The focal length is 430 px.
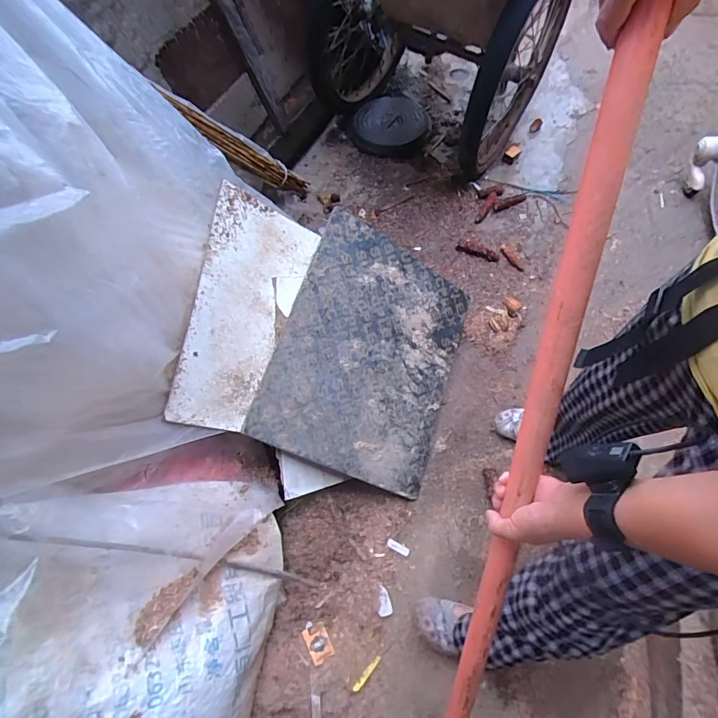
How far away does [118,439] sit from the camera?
0.704 meters

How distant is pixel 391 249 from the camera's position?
112.5cm

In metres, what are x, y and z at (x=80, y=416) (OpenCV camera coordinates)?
(-0.412, 0.085, 0.641)

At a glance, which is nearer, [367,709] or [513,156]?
[367,709]

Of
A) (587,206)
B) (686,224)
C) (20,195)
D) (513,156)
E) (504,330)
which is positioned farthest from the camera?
(513,156)

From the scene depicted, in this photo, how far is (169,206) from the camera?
0.807 meters

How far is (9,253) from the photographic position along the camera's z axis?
1.636 ft

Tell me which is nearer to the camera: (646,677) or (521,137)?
(646,677)

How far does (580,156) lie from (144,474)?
5.783 ft

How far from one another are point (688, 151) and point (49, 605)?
2184 mm

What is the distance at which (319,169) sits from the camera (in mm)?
1644

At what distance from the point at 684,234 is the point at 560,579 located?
1330mm

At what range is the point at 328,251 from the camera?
104.2cm

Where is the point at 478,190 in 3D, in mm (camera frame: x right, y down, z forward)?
(430, -609, 1563)

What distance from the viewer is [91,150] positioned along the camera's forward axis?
2.111 ft

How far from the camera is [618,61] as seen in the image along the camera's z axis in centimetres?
37.1

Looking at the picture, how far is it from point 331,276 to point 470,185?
2.734ft

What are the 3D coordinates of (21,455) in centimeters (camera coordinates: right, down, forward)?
(-44.5, 12.7, 57.1)

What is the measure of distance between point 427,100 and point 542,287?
3.124 feet

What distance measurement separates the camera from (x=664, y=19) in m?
0.347

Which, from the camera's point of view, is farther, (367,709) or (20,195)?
(367,709)

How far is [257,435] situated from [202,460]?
131mm

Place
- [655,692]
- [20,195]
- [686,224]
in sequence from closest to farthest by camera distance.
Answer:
1. [20,195]
2. [655,692]
3. [686,224]
